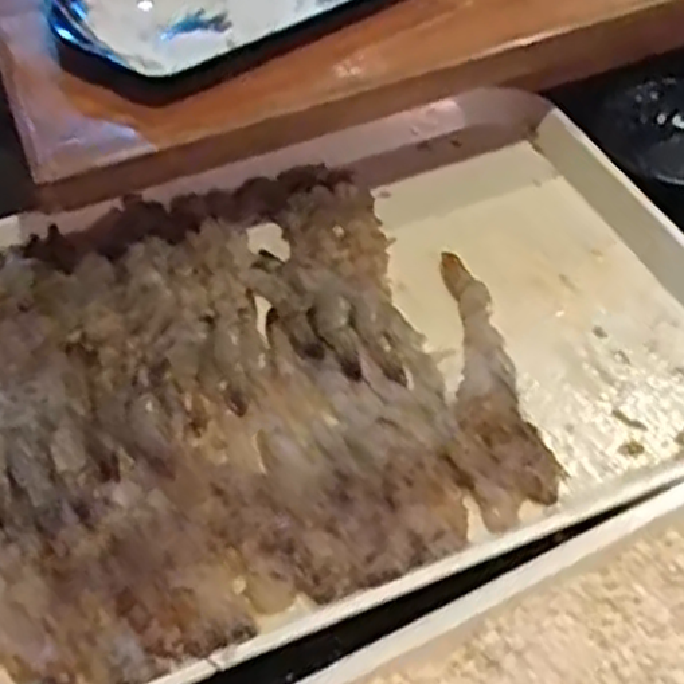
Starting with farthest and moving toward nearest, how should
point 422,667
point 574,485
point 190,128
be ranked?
point 190,128, point 574,485, point 422,667

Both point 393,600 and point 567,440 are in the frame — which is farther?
point 567,440

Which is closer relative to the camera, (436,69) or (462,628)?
(462,628)

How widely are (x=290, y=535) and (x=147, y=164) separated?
0.178m

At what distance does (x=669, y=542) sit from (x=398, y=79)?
0.813ft

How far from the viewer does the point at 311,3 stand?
514mm

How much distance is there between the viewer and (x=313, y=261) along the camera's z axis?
1.572ft

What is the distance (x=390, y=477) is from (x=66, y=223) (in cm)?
22.9

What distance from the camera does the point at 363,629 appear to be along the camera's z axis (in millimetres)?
345

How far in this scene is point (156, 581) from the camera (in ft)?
1.219

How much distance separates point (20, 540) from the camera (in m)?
0.389

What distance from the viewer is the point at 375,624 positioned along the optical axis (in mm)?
346

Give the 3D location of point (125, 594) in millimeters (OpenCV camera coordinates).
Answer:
(-78, 91, 371)

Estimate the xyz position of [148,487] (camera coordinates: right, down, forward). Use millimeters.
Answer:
(-76, 57, 401)

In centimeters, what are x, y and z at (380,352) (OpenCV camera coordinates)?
(1.7, 0.5, 43.7)

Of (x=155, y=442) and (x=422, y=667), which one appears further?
(x=155, y=442)

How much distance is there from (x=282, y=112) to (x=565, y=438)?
0.197m

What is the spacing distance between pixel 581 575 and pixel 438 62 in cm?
26.0

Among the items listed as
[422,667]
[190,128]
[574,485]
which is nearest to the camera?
[422,667]

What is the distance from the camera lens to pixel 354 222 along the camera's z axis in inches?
19.67

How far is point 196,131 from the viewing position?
1.505 feet

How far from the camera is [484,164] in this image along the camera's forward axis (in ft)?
1.739

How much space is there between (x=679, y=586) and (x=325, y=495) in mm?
132
